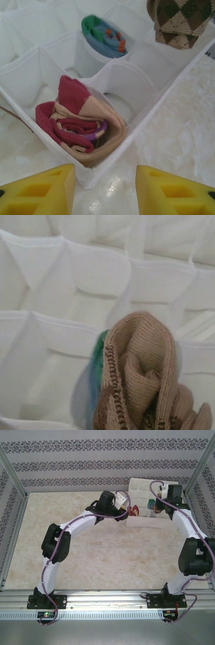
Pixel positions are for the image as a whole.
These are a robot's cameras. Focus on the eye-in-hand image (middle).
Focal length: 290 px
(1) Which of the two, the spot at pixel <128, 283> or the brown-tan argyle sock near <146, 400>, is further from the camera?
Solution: The spot at pixel <128, 283>
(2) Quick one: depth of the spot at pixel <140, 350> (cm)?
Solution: 10.3 centimeters
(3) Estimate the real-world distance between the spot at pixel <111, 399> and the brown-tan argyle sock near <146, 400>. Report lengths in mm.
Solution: 11 millimeters
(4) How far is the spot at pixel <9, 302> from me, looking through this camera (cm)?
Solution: 31.7 centimeters
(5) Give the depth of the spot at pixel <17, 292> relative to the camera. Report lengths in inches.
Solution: 12.8 inches
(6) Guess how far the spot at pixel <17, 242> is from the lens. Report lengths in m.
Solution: 0.283 meters
